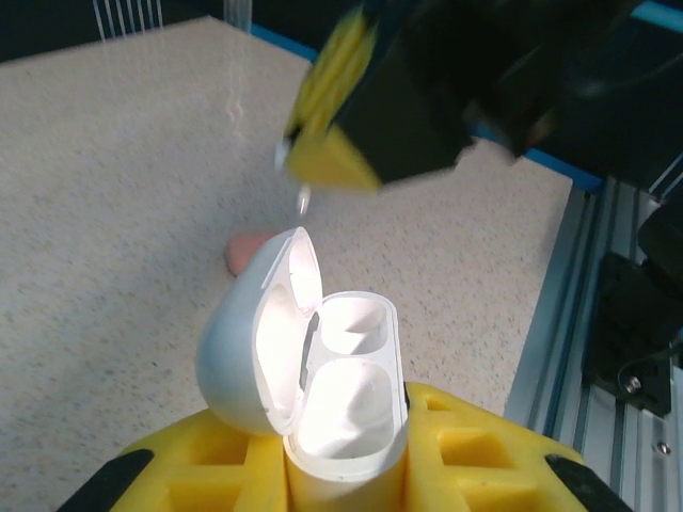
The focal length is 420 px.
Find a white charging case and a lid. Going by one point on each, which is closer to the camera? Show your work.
White charging case: at (300, 365), depth ~ 7.9 cm
Lid: at (250, 352), depth ~ 5.8 cm
Depths: 5.8 < 7.9
Closer to the camera: lid
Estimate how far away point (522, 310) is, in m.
0.402
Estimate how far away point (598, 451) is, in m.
0.316
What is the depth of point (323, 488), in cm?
6.2
